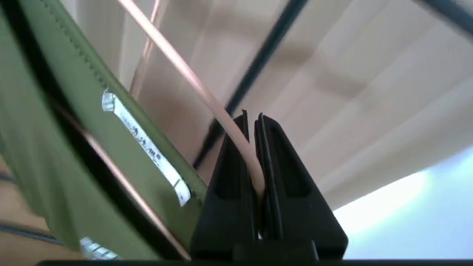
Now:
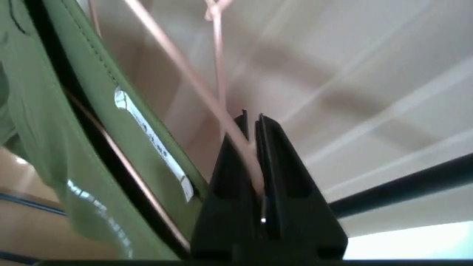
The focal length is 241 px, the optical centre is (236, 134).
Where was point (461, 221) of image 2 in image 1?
[416, 169]
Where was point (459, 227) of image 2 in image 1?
[415, 175]
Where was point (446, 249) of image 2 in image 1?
[407, 198]
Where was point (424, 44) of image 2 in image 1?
out of view
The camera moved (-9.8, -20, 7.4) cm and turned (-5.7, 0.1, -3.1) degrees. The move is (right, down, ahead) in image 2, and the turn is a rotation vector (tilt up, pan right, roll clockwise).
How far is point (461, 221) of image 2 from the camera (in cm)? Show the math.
Match in image 1: (416, 169)
Lens distortion: small
With the camera's turn undone = (416, 169) rotated by (5.7, -0.1, 3.1) degrees = (412, 154)
Shift in y = 154 - 221 = -67 px
Pixels from centre = 154 - 134 = 20 px
Depth = (focal length * move down - pixels from centre * move ahead) / shift = (241 * (-20) - 20 * 7.4) / (-67) = (-4820 - 148) / (-67) = -4968 / (-67) = 74.1 cm
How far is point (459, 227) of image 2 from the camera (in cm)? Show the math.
Match in image 1: (415, 175)
Lens distortion: small
With the camera's turn undone = (415, 175) rotated by (5.7, -0.1, 3.1) degrees = (410, 160)
Shift in y = 160 - 227 = -67 px
Pixels from centre = 160 - 134 = 26 px
Depth = (focal length * move down - pixels from centre * move ahead) / shift = (241 * (-20) - 26 * 7.4) / (-67) = (-4820 - 192.4) / (-67) = -5012.4 / (-67) = 74.8 cm
